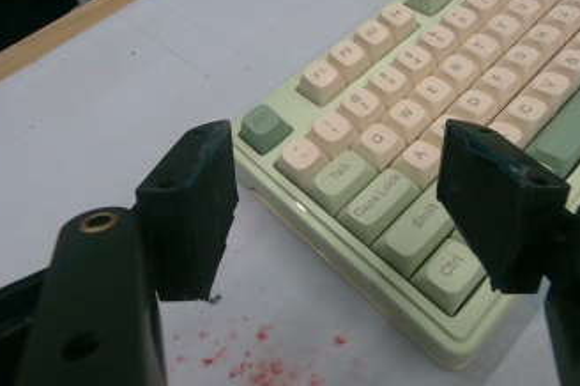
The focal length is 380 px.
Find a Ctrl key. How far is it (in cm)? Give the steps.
Position in the image: (450, 275)
Endpoints: (432, 258), (471, 293)
Size in pixels = √((471 − 432)² + (293 − 258)²) = 52 px
True size ≈ 1.7 cm
Distance from the camera = focal length × true size / size in pixels = 380 × 1.7 / 52 = 12.4 cm
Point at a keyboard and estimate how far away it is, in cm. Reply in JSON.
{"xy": [533, 48], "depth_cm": 18.1}
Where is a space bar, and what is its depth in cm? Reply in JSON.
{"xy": [559, 147], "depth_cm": 15.0}
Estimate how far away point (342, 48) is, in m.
0.194
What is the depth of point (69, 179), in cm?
23.1
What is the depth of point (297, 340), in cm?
15.4
